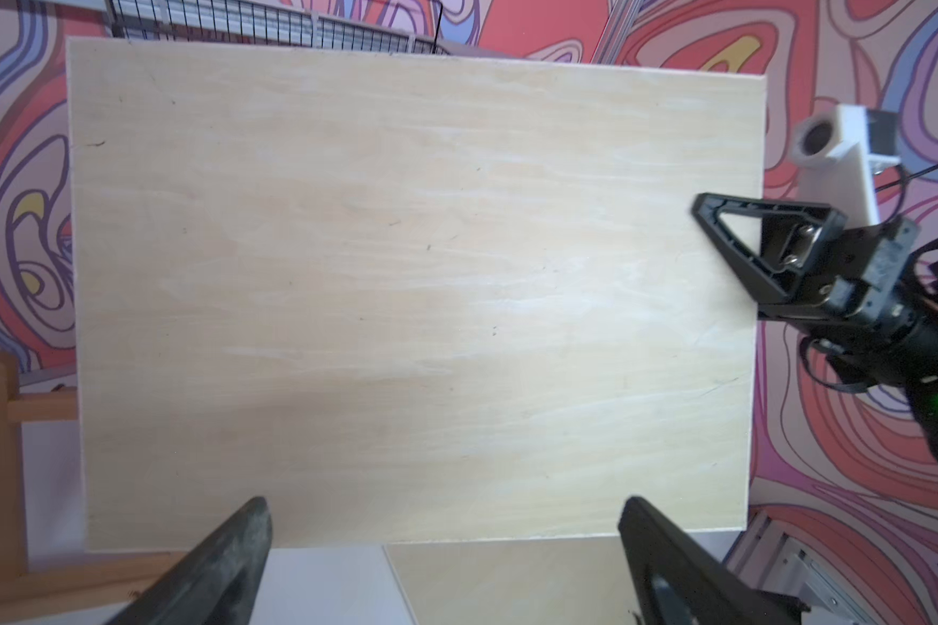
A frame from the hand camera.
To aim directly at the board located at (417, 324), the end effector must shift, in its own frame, down.
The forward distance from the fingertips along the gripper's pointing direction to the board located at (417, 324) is 14.2 cm.
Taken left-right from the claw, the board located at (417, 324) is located 1.8 cm left.
